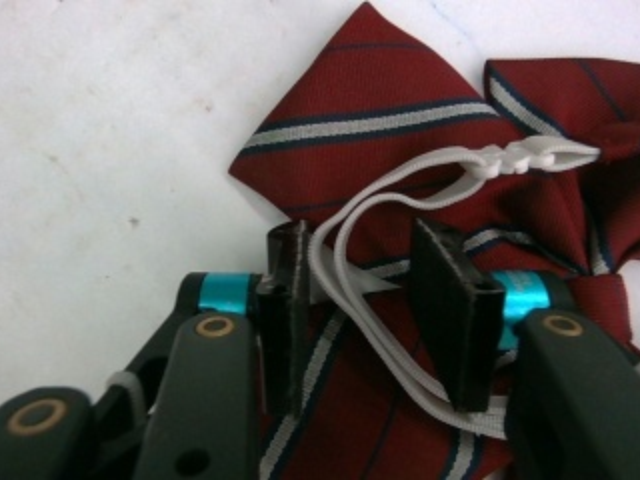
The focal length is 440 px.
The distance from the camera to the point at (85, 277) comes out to 107 millimetres.
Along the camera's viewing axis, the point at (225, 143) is 114 millimetres out.
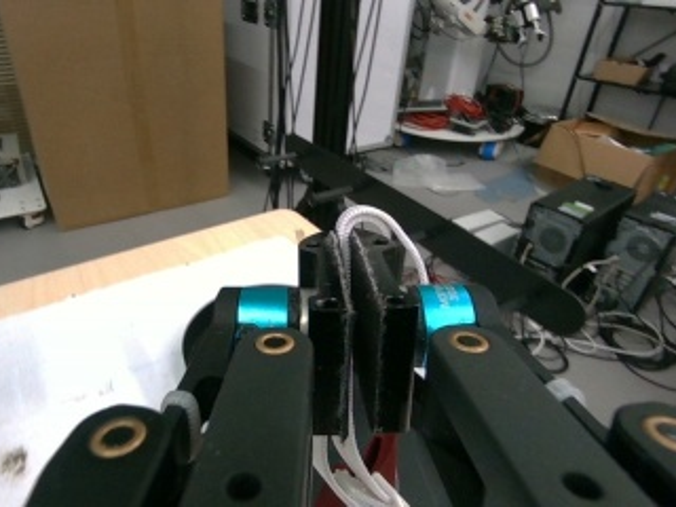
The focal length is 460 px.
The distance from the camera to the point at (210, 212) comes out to 2010 millimetres.
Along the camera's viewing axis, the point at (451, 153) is 2945 millimetres out.
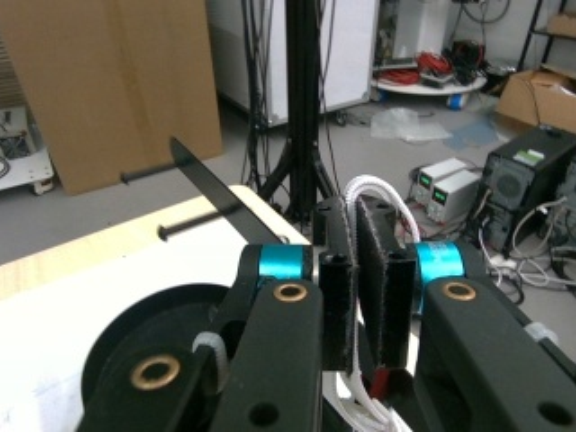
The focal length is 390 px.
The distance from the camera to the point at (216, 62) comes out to 2387 millimetres.
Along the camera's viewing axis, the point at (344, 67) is 2302 millimetres out.
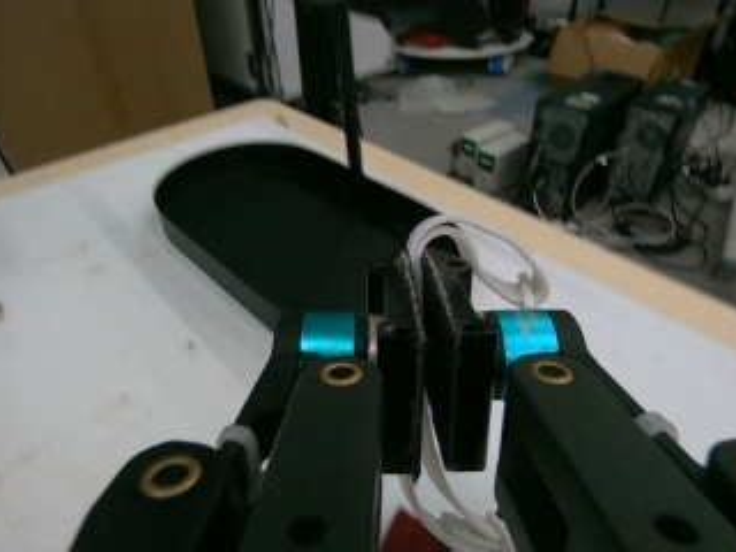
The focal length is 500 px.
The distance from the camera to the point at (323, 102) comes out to 1393 millimetres.
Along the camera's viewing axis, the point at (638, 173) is 1572 millimetres out.
